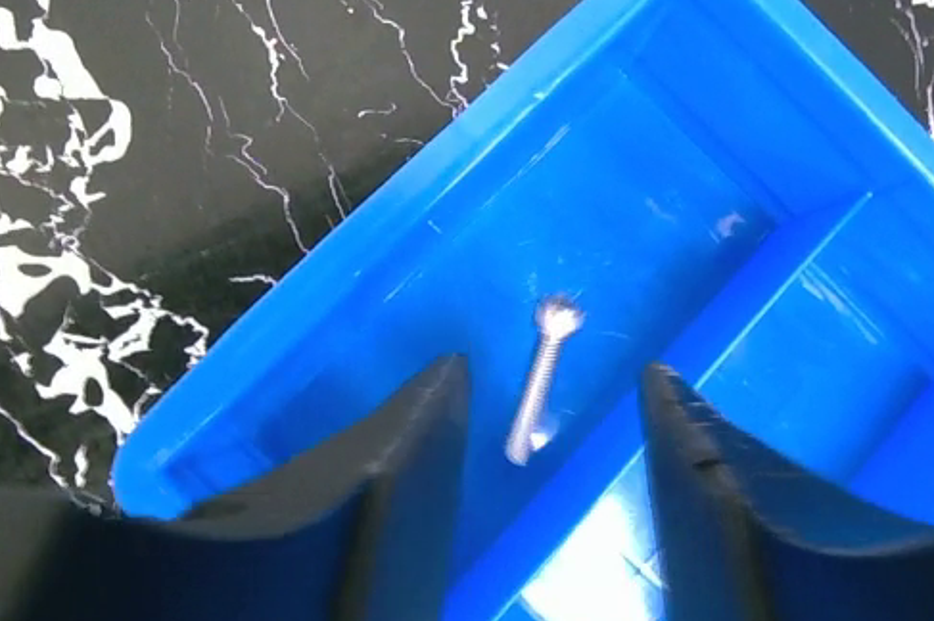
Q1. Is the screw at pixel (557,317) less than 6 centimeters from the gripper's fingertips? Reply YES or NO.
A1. NO

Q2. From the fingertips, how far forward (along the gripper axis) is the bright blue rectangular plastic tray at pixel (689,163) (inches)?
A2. 4.9 inches or so.

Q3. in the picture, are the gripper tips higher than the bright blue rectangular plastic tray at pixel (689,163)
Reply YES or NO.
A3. NO.

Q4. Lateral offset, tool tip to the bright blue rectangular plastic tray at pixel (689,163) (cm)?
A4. For the bright blue rectangular plastic tray at pixel (689,163): 4.6 centimeters to the right.

